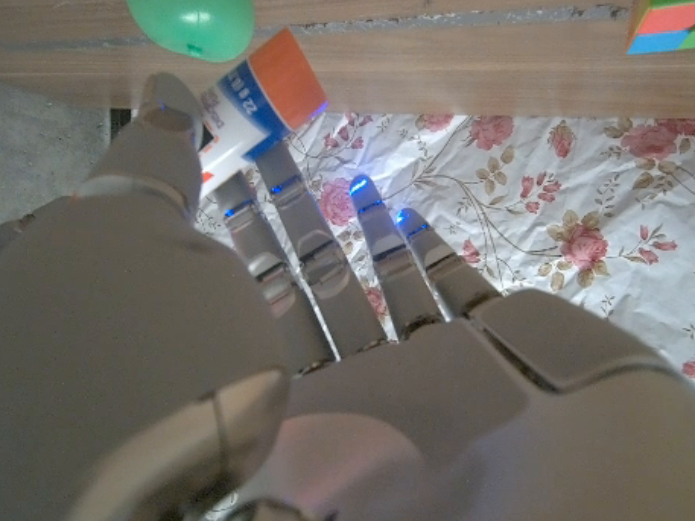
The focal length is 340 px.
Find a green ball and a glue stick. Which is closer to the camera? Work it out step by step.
Green ball: at (190, 11), depth ~ 18.3 cm
Glue stick: at (248, 114), depth ~ 12.1 cm
Comparison: 12.1 < 18.3
Answer: glue stick
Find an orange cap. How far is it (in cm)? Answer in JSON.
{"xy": [279, 61], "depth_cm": 12.0}
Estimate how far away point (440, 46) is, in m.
0.330
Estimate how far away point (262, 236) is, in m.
0.131
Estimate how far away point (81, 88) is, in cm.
59.0
